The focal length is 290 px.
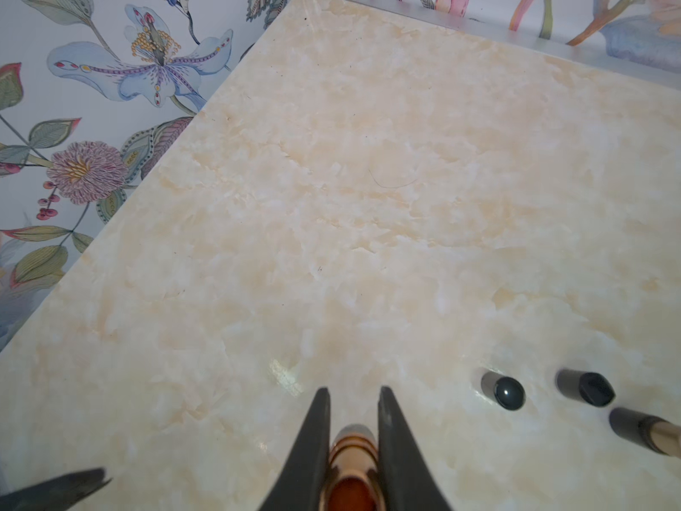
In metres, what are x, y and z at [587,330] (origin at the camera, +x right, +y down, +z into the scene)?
(0.208, 0.058, 0.233)

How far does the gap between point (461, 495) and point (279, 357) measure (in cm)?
19.0

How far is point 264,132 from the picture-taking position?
0.397 meters

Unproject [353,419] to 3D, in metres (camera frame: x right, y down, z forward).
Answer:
(0.012, 0.138, 0.264)

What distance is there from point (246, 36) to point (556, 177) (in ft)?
1.613

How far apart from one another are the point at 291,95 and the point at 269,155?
0.307ft

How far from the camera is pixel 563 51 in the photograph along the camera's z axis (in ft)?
1.077

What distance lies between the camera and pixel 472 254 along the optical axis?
0.905ft

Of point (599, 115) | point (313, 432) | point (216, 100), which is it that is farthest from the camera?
point (216, 100)

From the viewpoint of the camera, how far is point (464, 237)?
282 millimetres

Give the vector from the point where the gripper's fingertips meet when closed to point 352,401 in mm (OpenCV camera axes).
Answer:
(6, 78, 172)

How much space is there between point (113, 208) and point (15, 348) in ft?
0.685

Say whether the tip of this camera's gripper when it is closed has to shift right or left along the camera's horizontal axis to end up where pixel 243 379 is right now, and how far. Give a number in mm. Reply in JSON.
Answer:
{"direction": "left", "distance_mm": 104}

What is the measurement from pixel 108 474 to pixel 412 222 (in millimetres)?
399

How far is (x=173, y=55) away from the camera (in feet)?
1.331

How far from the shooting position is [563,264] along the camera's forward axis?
0.825ft

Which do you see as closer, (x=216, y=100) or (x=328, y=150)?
(x=328, y=150)

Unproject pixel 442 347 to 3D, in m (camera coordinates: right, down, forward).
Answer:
(0.093, 0.077, 0.260)

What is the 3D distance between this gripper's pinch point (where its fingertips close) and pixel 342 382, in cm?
19.0

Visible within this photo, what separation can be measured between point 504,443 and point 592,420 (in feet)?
0.224

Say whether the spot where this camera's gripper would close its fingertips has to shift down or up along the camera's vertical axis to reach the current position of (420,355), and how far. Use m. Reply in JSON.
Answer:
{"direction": "down", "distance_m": 0.038}

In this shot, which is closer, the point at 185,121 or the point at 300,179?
the point at 300,179

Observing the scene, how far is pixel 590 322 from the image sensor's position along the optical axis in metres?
0.234

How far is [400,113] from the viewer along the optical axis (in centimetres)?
34.5

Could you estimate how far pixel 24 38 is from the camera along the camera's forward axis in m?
0.304

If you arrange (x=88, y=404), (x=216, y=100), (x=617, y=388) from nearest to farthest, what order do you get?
(x=617, y=388), (x=88, y=404), (x=216, y=100)

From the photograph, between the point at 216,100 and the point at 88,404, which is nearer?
the point at 88,404
